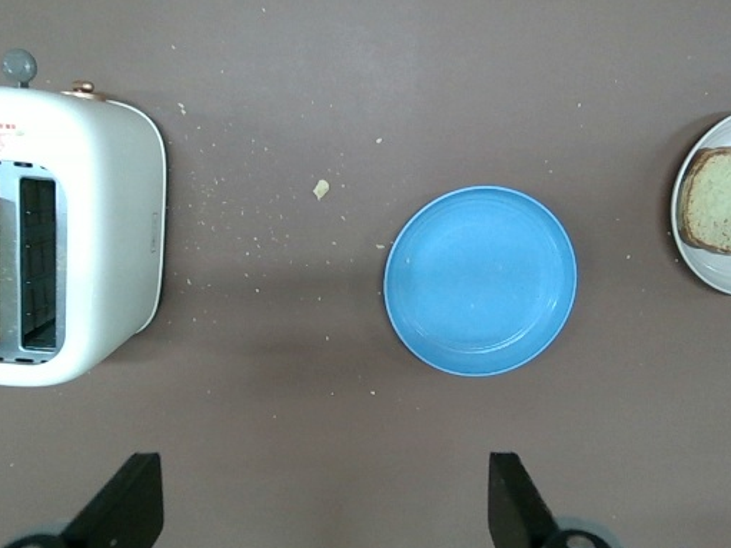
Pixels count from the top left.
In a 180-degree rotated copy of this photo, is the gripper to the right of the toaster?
no
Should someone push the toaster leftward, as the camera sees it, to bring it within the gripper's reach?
no
